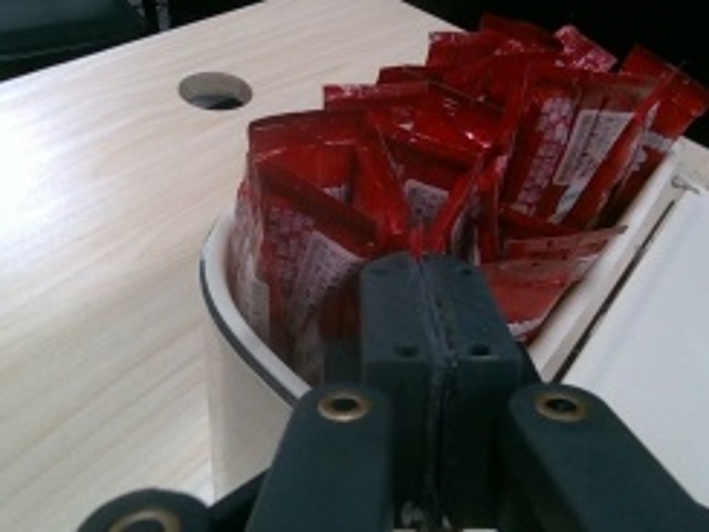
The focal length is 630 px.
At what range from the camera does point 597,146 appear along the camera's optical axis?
0.157m

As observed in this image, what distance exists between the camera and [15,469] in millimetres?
227

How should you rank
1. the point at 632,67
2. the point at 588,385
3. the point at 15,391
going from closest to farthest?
the point at 588,385, the point at 632,67, the point at 15,391

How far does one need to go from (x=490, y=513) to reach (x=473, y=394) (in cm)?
1.7

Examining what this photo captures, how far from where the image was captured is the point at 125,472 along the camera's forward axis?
23.4cm

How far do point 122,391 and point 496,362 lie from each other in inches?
8.44

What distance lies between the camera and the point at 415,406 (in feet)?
0.262

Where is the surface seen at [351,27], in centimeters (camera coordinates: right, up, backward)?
(-0.3, 20.4, -53.5)

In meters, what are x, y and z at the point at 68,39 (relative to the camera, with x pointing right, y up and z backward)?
(-0.422, 0.335, -0.921)

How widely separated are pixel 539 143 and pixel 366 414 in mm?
107

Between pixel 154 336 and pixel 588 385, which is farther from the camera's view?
pixel 154 336

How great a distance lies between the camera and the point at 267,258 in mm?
119

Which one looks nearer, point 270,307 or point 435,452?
point 435,452

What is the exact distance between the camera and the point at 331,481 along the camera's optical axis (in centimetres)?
6.1

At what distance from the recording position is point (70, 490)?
226mm

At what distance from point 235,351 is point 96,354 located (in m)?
0.178

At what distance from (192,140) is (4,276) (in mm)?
142

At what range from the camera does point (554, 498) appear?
60mm

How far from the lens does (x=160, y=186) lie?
13.80 inches

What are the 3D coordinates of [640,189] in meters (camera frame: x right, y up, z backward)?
(0.087, 0.023, -0.189)

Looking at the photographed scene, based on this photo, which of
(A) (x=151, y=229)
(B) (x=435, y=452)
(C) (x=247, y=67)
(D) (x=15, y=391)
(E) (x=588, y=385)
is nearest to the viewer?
(B) (x=435, y=452)

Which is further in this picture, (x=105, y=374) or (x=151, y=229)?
(x=151, y=229)

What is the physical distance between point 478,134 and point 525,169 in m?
0.019
